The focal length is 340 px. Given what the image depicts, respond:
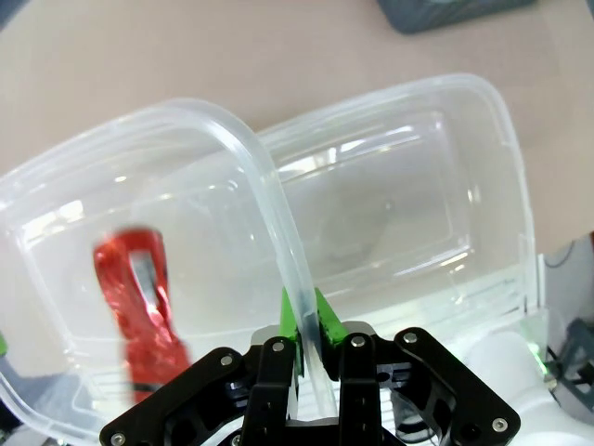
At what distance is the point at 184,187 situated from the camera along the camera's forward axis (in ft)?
1.16

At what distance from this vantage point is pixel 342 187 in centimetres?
34.3

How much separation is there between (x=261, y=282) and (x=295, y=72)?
0.23 meters

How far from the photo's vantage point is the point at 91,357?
0.46m

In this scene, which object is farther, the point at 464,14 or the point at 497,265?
the point at 497,265

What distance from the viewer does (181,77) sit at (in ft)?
1.08

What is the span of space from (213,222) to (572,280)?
157.7 cm

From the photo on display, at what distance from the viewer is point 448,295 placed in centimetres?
36.1

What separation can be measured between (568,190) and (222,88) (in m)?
0.42

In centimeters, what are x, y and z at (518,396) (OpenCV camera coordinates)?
(33.6, 25.4, 39.0)

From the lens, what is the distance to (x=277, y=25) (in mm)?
306

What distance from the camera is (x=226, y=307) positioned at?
1.288 feet

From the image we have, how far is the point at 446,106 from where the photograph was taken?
30.9 cm

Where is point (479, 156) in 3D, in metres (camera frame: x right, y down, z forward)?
(0.194, -0.078, 0.318)

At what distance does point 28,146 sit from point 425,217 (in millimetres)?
546

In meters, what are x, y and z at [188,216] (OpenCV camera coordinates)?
(-0.121, -0.014, 0.364)

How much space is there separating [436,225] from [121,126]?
0.38 meters

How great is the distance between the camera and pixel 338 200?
0.35 meters

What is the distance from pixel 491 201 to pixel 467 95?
0.12 metres

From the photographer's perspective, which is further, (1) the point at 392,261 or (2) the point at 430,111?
(1) the point at 392,261
